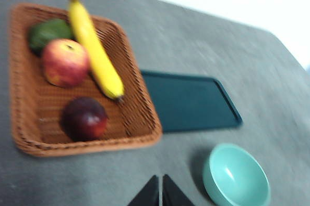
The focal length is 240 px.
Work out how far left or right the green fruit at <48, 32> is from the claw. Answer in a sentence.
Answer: Measured sideways from the fingers, the position of the green fruit at <48, 32> is 0.181 m to the left.
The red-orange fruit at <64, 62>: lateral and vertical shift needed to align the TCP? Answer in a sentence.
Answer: To point right at the red-orange fruit at <64, 62>, I need to shift 0.142 m to the left and 0.035 m up.
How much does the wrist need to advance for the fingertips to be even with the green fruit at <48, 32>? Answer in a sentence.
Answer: Measured along the approach axis, the fingertips are short of the green fruit at <48, 32> by 0.304 m.
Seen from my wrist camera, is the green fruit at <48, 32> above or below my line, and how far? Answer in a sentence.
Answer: The end-effector-frame vertical offset from the gripper line to the green fruit at <48, 32> comes out to 0.077 m up.
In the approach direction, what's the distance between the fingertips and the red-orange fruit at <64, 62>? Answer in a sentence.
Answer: Along the gripper's pointing direction, the red-orange fruit at <64, 62> lies ahead of the fingertips by 0.255 m.
